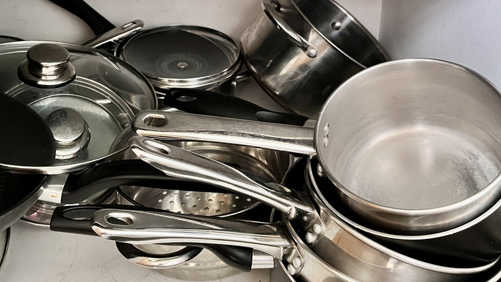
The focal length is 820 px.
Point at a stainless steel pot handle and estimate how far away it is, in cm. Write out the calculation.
Position in the image: (196, 232)
Opposite edges: (92, 220), (296, 247)
Apparent size = √((296 − 92)² + (247 − 220)²) = 206 px
Physical size ≈ 18.1 cm
Depth = focal length × physical size ÷ apparent size = 820 × 18.1 ÷ 206 = 72.0 cm
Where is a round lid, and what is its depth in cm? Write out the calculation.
Position in the image: (182, 56)
Opposite edges: (119, 53), (239, 60)
Apparent size = √((239 − 119)² + (60 − 53)²) = 120 px
Physical size ≈ 15.1 cm
Depth = focal length × physical size ÷ apparent size = 820 × 15.1 ÷ 120 = 103.2 cm
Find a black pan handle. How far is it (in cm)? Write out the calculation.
Position in the image: (124, 177)
Opposite edges: (66, 181), (225, 190)
Apparent size = √((225 − 66)² + (190 − 181)²) = 159 px
Physical size ≈ 15.3 cm
Depth = focal length × physical size ÷ apparent size = 820 × 15.3 ÷ 159 = 78.9 cm
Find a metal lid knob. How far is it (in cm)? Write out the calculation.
Position in the image: (47, 66)
Opposite edges: (18, 67), (72, 65)
Apparent size = √((72 − 18)² + (67 − 65)²) = 54 px
Physical size ≈ 5.9 cm
Depth = focal length × physical size ÷ apparent size = 820 × 5.9 ÷ 54 = 89.6 cm
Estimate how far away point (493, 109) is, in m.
0.770
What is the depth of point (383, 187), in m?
0.822
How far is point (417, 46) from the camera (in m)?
0.955
